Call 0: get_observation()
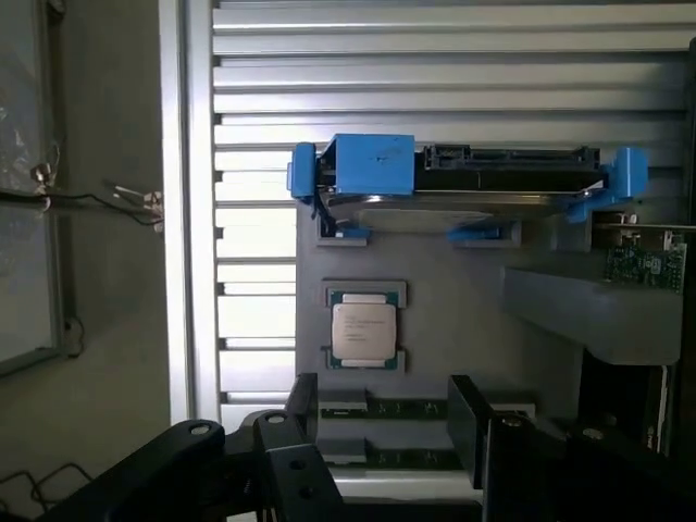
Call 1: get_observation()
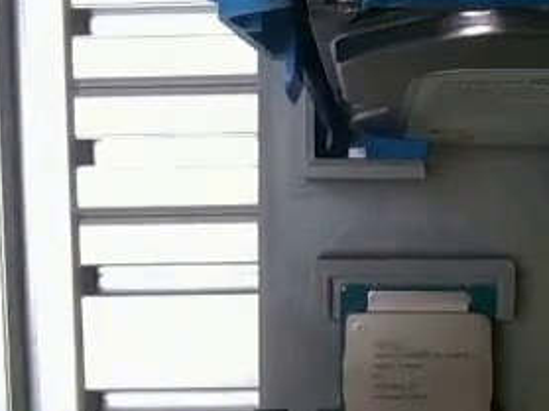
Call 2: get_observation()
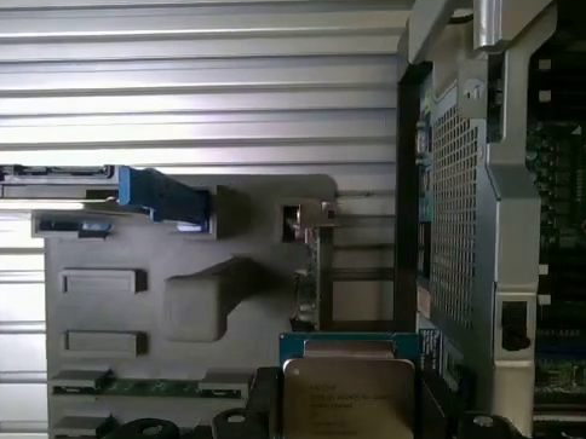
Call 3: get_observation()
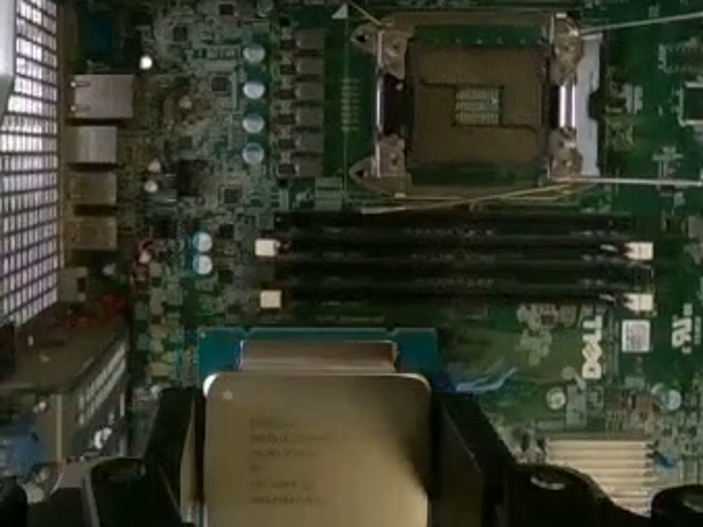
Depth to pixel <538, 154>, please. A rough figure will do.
35 cm.
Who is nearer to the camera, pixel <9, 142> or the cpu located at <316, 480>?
The cpu located at <316, 480>.
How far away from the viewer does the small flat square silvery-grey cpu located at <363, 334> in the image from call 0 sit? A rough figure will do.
28 cm.
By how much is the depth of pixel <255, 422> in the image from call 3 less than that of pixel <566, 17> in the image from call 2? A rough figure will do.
14 cm.
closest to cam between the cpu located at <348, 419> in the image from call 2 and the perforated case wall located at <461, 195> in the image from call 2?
The cpu.
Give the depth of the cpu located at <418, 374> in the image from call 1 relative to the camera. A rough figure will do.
22 cm.
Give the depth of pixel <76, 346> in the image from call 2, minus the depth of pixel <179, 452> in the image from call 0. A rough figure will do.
26 cm.
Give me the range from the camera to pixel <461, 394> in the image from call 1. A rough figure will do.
22 cm.
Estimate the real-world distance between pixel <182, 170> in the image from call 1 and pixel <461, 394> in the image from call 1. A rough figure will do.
11 cm.
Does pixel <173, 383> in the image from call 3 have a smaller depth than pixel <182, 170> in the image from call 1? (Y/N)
N.
